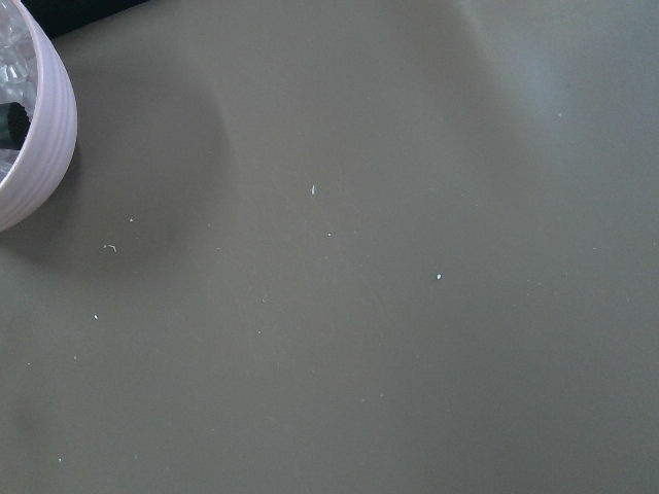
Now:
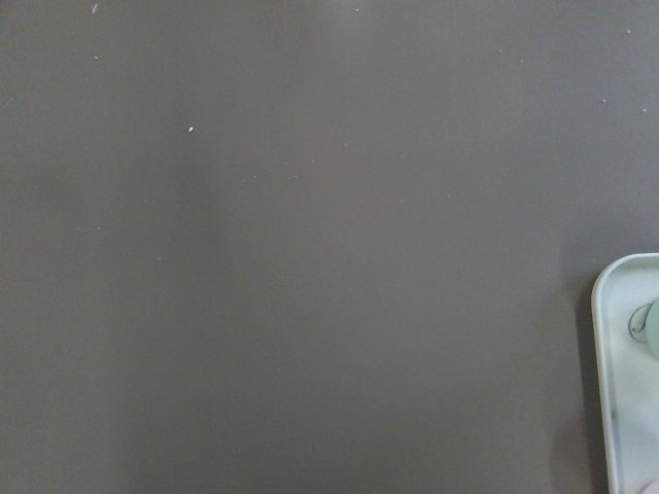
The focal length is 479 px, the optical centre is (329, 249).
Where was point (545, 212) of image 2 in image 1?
out of view
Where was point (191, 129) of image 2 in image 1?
[439, 276]
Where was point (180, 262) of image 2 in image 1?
[472, 409]
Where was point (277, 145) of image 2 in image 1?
[527, 268]
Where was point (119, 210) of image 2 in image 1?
[398, 373]
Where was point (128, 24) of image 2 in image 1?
[348, 195]
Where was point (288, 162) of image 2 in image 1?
[544, 281]
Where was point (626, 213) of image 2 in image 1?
out of view
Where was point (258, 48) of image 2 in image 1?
[477, 181]
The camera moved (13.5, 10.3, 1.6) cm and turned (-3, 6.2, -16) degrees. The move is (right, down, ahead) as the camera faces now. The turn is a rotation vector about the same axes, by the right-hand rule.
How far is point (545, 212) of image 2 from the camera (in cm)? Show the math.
In image 1: out of view, so can't triangulate
Estimated depth ≈ 34.3 cm
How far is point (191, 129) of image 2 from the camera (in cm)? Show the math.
In image 1: (439, 276)
Lens distortion: small
Without the rotation = (439, 276) rotated by (3, -6.2, 16) degrees = (378, 272)
Parallax in x = 378 − 191 = 187 px
Pixels from centre = 378 − 329 = 49 px
Depth = (focal length × move right − pixels from centre × move ahead) / parallax = (479 × 13.5 − 49 × 1.6) / 187 = (6466.5 − 78.4) / 187 = 6388.1 / 187 = 34.2 cm
